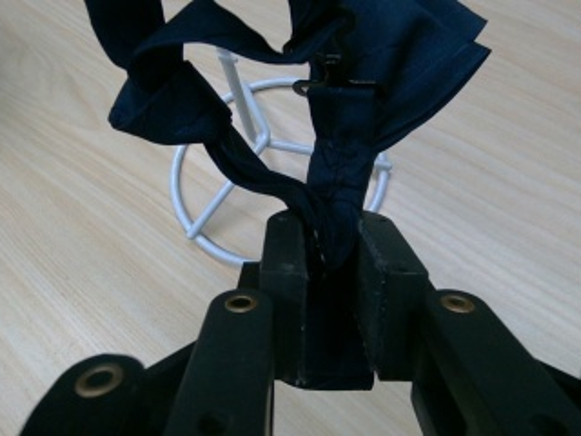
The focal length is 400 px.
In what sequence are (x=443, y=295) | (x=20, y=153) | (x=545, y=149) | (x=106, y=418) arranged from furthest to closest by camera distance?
(x=20, y=153), (x=545, y=149), (x=443, y=295), (x=106, y=418)

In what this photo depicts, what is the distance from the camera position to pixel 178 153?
26.1cm

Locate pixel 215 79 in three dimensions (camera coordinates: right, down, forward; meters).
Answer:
(-0.056, -0.103, 0.292)

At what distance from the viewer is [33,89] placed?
12.16 inches

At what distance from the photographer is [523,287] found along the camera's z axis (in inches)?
8.07

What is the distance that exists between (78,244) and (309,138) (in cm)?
16.0

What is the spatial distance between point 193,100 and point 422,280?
0.062 meters

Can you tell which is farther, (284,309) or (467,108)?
(467,108)

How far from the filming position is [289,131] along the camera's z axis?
26.4cm

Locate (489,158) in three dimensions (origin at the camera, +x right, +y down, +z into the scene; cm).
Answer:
(12.0, -3.6, 23.8)

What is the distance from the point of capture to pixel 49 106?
29.9cm

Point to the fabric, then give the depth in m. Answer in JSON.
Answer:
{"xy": [362, 55], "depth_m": 0.087}

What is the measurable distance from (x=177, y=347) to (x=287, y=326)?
0.158m

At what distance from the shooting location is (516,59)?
0.265m

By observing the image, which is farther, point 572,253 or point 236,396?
point 572,253

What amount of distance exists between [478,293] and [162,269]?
0.176m

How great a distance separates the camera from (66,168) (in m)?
0.272

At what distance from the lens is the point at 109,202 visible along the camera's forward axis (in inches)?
10.06
